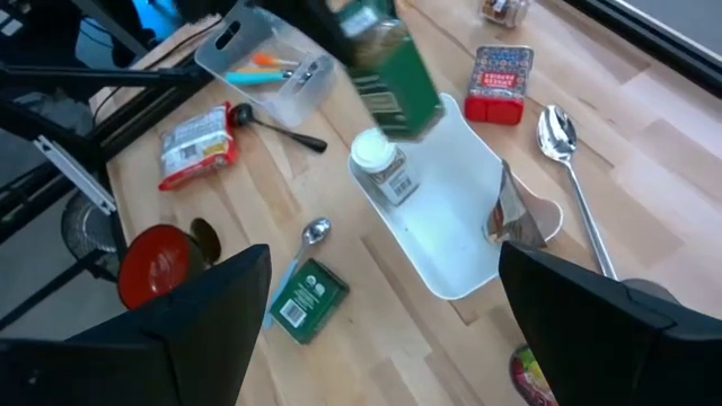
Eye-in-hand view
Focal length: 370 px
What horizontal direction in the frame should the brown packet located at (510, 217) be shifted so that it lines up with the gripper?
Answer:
left
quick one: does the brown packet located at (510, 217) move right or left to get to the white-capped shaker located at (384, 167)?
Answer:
left
